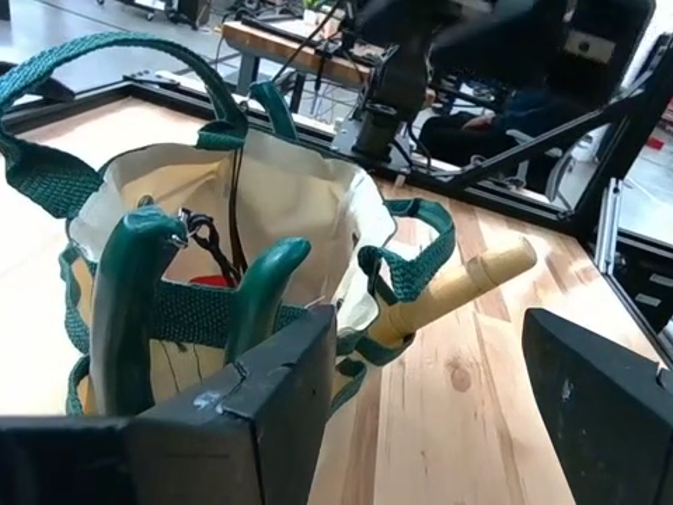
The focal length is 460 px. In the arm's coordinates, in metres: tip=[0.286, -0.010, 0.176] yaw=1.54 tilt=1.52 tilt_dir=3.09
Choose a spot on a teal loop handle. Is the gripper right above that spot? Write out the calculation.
Teal loop handle: at (48, 174)
Going straight down, the gripper lands: below the image
Gap right in the image ≈ -0.126 m
Gap up in the image ≈ 0.053 m
Image right, in the arm's axes = (cos(yaw), sin(yaw)) = (cos(1.54), sin(1.54)) = (0.031, 1.000)
Image up, in the arm's axes = (-sin(yaw), cos(yaw)) = (-1.000, 0.031)
Move = gap right · image right + gap up · image up = -0.126 · (0.031, 1.000) + 0.053 · (-1.000, 0.031) = (-0.057, -0.124) m
New position = tip + move = (0.286, -0.010) + (-0.057, -0.124) = (0.229, -0.134) m
Length of the move = √((-0.057)² + (-0.124)²) = 0.136 m
Lined up (within 0.02 m)? 0.136 ≥ 0.02, so no
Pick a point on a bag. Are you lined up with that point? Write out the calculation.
Bag: at (276, 205)
Going straight down, the gripper lands: below the image
Gap right in the image ≈ -0.072 m
Gap up in the image ≈ 0.185 m
Image right, in the arm's axes = (cos(yaw), sin(yaw)) = (cos(1.54), sin(1.54)) = (0.031, 1.000)
Image up, in the arm's axes = (-sin(yaw), cos(yaw)) = (-1.000, 0.031)
Move = gap right · image right + gap up · image up = -0.072 · (0.031, 1.000) + 0.185 · (-1.000, 0.031) = (-0.187, -0.066) m
New position = tip + move = (0.286, -0.010) + (-0.187, -0.066) = (0.099, -0.076) m
Length of the move = √((-0.187)² + (-0.066)²) = 0.198 m
Lined up (within 0.02 m)? 0.198 ≥ 0.02, so no
